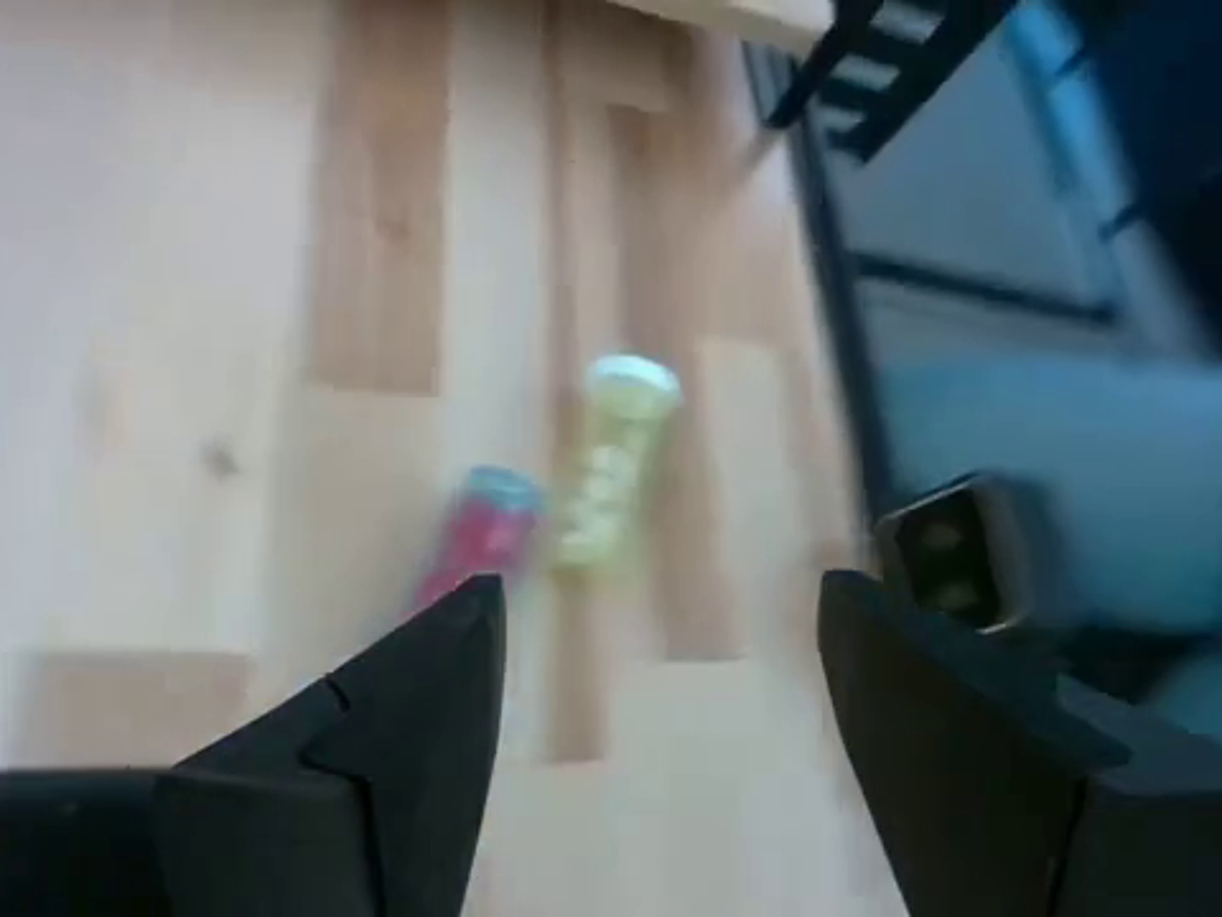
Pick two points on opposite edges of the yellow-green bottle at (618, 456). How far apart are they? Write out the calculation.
Real size ≈ 6.0 cm
Endpoints: (596, 564), (640, 357)
Size in the image = √((640 - 596)² + (564 - 357)²) = 212 px
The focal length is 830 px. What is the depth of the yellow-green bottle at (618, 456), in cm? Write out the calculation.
Distance from the camera = focal length × real size / size in the image = 830 × 6.0 / 212 = 23.5 cm
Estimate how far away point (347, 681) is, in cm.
7.4
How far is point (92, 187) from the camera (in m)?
0.225
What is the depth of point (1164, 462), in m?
0.568
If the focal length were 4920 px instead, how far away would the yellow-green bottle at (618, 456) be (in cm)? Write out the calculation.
Distance from the camera = focal length × real size / size in the image = 4920 × 6.0 / 212 = 139.2 cm
